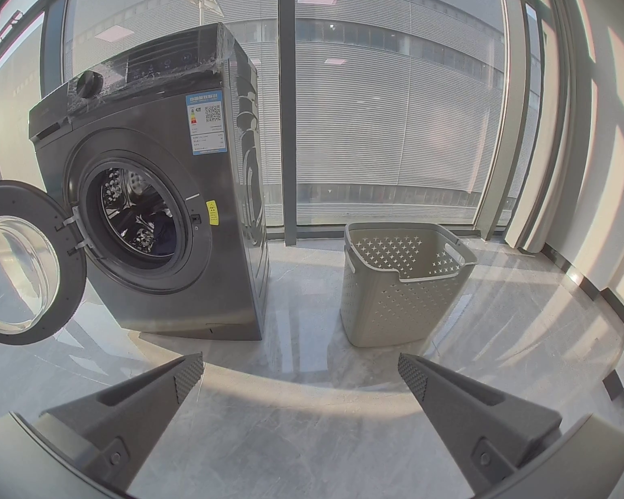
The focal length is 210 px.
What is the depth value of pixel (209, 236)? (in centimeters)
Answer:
The z-distance from the camera to pixel (209, 236) is 43.5 centimeters.
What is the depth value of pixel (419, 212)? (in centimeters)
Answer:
The z-distance from the camera to pixel (419, 212) is 133.2 centimeters.
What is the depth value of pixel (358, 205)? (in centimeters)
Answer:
The z-distance from the camera to pixel (358, 205) is 124.8 centimeters.
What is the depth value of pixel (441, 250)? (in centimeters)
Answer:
The z-distance from the camera to pixel (441, 250) is 68.8 centimeters.
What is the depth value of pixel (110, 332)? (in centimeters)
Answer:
The z-distance from the camera to pixel (110, 332) is 59.8 centimeters.
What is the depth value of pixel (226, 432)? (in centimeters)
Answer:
The z-distance from the camera to pixel (226, 432) is 41.5 centimeters.
